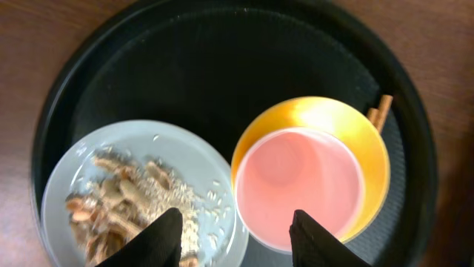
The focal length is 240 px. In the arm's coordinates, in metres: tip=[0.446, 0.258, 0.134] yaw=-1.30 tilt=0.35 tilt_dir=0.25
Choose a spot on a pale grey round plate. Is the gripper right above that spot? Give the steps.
Pale grey round plate: at (145, 139)
Where the gripper would land: (234, 170)
Gap right in the image ≈ -0.084 m
Gap up in the image ≈ 0.018 m
Image right, in the arm's axes = (cos(yaw), sin(yaw)) = (cos(-1.30), sin(-1.30)) = (0.267, -0.964)
Image up, in the arm's axes = (-sin(yaw), cos(yaw)) = (0.964, 0.267)
Move = gap right × image right + gap up × image up = -0.084 × (0.267, -0.964) + 0.018 × (0.964, 0.267) = (-0.005, 0.086) m
New position = tip + move = (0.446, 0.258) + (-0.005, 0.086) = (0.441, 0.344) m
Distance to move = √((-0.005)² + 0.086²) = 0.086 m
Lined up (within 0.02 m)? 0.086 ≥ 0.02, so no
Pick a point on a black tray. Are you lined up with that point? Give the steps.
Black tray: at (189, 64)
Where the gripper would land: (234, 170)
Gap right in the image ≈ -0.043 m
Gap up in the image ≈ 0.089 m
Image right, in the arm's axes = (cos(yaw), sin(yaw)) = (cos(-1.30), sin(-1.30)) = (0.267, -0.964)
Image up, in the arm's axes = (-sin(yaw), cos(yaw)) = (0.964, 0.267)
Move = gap right × image right + gap up × image up = -0.043 × (0.267, -0.964) + 0.089 × (0.964, 0.267) = (0.074, 0.065) m
New position = tip + move = (0.446, 0.258) + (0.074, 0.065) = (0.520, 0.323) m
Distance to move = √(0.074² + 0.065²) = 0.098 m
Lined up (within 0.02 m)? 0.098 ≥ 0.02, so no
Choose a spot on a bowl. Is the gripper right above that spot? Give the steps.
Bowl: at (318, 113)
Where the gripper would land: (234, 170)
Gap right in the image ≈ 0.063 m
Gap up in the image ≈ 0.043 m
Image right, in the arm's axes = (cos(yaw), sin(yaw)) = (cos(-1.30), sin(-1.30)) = (0.267, -0.964)
Image up, in the arm's axes = (-sin(yaw), cos(yaw)) = (0.964, 0.267)
Move = gap right × image right + gap up × image up = 0.063 × (0.267, -0.964) + 0.043 × (0.964, 0.267) = (0.058, -0.049) m
New position = tip + move = (0.446, 0.258) + (0.058, -0.049) = (0.504, 0.209) m
Distance to move = √(0.058² + (-0.049)²) = 0.076 m
Lined up (within 0.02 m)? 0.076 ≥ 0.02, so no
